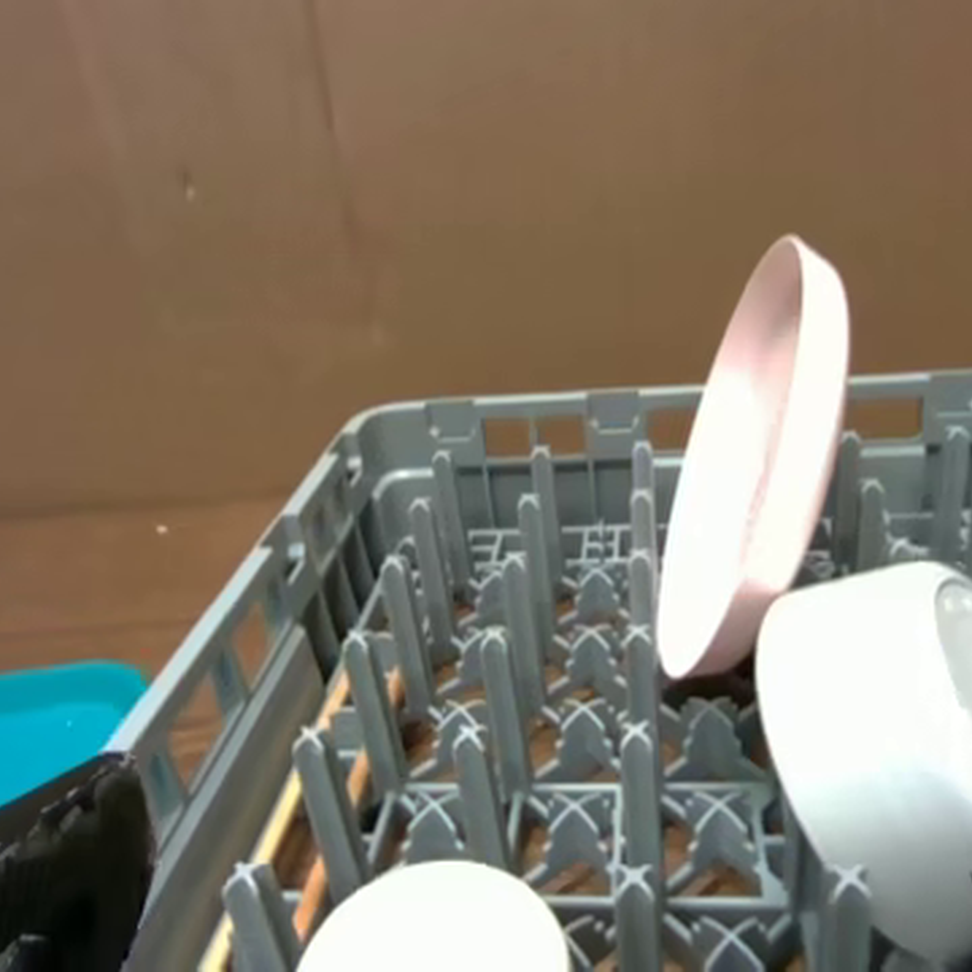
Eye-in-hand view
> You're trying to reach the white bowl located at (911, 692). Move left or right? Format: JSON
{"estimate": "right"}
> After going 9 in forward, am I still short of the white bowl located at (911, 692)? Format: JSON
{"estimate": false}
